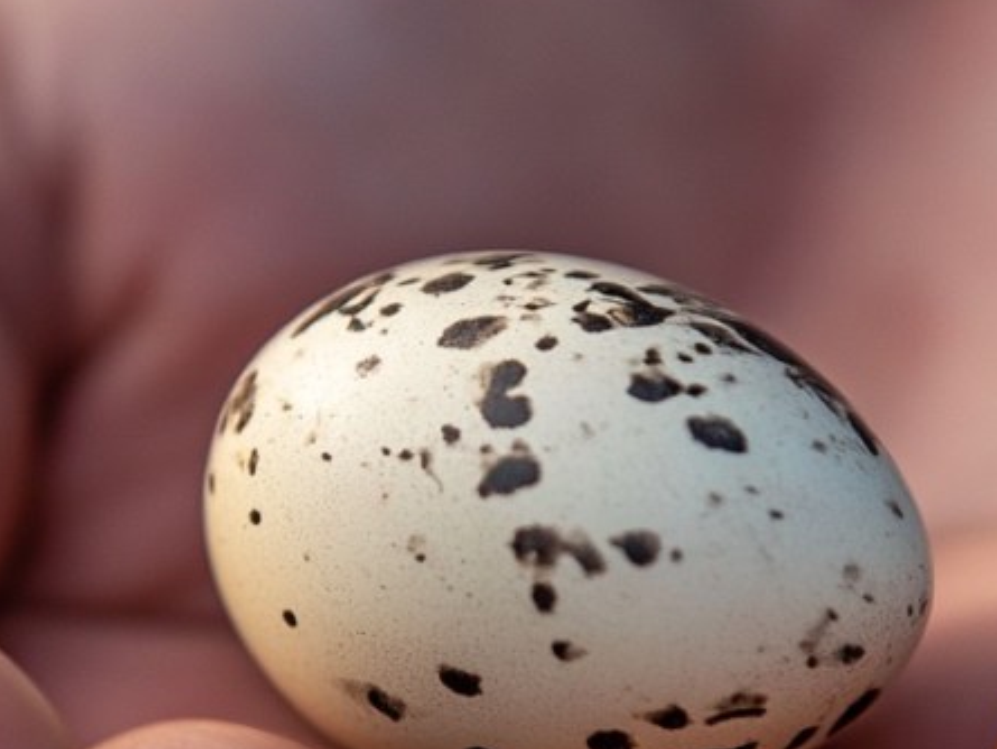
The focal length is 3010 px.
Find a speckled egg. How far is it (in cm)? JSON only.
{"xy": [561, 537], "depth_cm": 11.3}
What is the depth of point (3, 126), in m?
0.155
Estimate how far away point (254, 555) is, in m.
0.121
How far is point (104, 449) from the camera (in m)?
0.155
